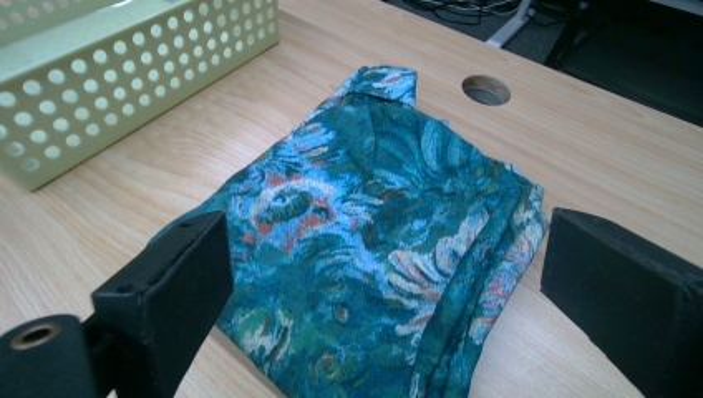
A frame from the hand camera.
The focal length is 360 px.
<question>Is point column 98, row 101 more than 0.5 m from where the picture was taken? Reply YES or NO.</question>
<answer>NO</answer>
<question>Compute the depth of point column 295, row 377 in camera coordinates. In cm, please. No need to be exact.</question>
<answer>19 cm</answer>
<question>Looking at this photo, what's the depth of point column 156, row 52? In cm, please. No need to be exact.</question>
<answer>28 cm</answer>
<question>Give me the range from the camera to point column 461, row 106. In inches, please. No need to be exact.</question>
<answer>14 in</answer>
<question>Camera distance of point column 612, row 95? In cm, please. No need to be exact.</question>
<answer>37 cm</answer>
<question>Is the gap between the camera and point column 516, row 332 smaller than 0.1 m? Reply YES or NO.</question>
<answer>NO</answer>
